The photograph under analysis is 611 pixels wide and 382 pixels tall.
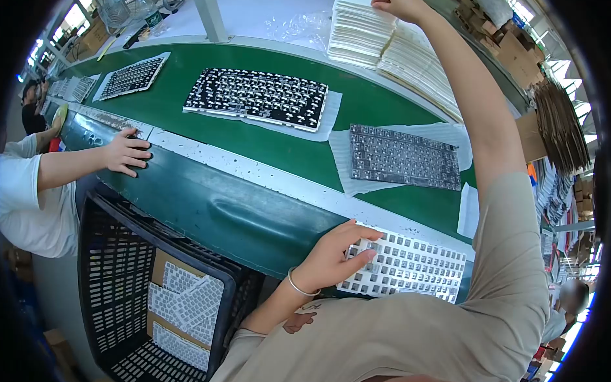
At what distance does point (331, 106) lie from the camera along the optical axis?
40.0 centimetres

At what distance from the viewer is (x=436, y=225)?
14.47 inches

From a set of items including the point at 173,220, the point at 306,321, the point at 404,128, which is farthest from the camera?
the point at 404,128

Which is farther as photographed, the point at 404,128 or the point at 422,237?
the point at 404,128

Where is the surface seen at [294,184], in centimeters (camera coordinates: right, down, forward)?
(-2.1, -1.2, 36.5)

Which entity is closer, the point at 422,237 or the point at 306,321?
the point at 306,321

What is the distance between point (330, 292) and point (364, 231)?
147 millimetres

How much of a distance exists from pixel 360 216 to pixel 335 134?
0.549 ft

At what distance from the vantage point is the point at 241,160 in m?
0.37

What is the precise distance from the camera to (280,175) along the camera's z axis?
1.200 ft

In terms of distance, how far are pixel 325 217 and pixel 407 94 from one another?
1.226 ft

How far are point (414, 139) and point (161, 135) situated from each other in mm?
589

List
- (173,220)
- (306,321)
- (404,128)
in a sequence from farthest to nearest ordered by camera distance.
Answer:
(404,128) > (173,220) > (306,321)

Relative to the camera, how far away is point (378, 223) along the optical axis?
0.36 metres

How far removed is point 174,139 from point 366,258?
44.8 cm

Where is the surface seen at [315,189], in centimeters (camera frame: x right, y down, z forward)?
(1.9, -0.3, 36.6)

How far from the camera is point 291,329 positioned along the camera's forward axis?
0.23 metres

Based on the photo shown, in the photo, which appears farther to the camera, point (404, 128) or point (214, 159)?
point (404, 128)

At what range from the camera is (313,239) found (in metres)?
0.36

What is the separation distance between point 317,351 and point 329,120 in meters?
0.40

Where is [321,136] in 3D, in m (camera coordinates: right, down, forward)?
(0.030, -0.105, 0.377)

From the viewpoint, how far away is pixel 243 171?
14.33 inches

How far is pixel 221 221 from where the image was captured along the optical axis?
349 millimetres
